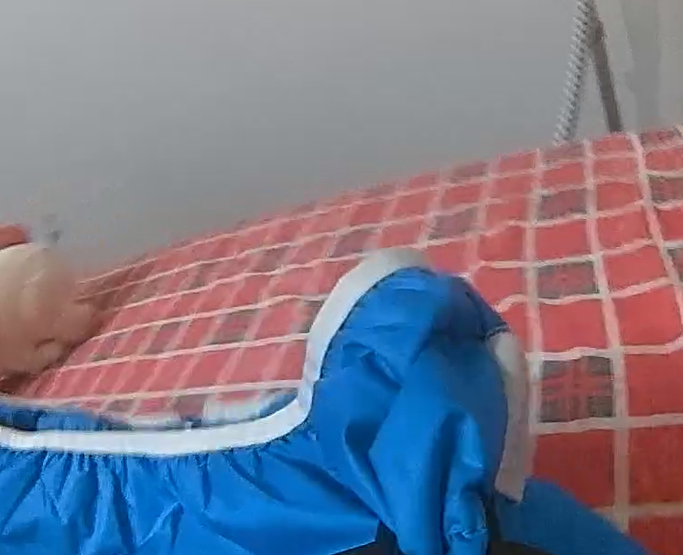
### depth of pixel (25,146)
About 1258 mm

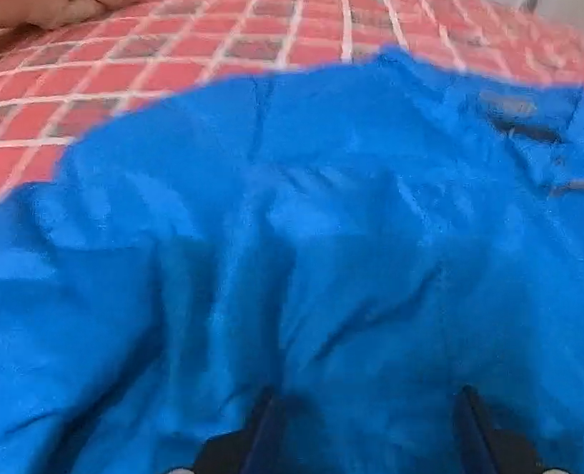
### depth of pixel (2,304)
About 146 mm

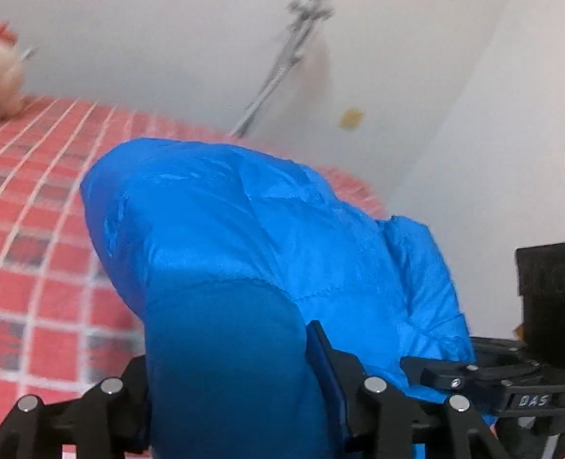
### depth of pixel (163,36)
About 794 mm

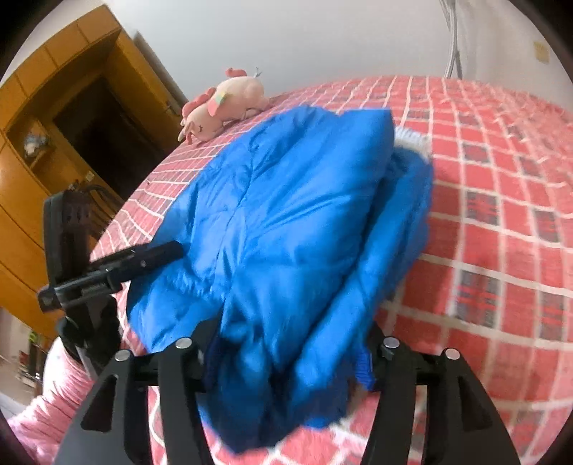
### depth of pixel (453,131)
About 235 mm

